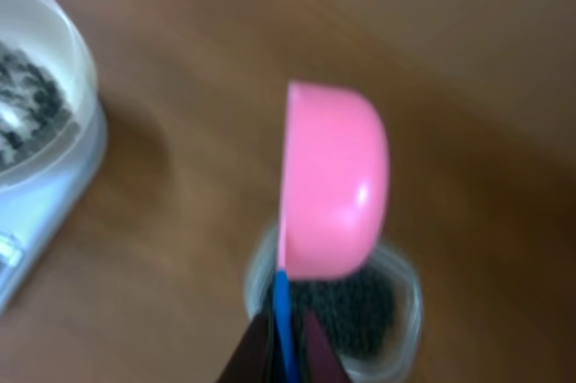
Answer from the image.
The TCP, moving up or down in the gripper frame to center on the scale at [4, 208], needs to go 5.6 cm down.
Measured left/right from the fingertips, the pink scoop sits 1.5 cm to the right.
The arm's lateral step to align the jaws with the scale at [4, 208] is 22.9 cm to the left.
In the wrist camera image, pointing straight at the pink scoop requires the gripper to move up.
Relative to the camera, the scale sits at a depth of 28.6 cm.
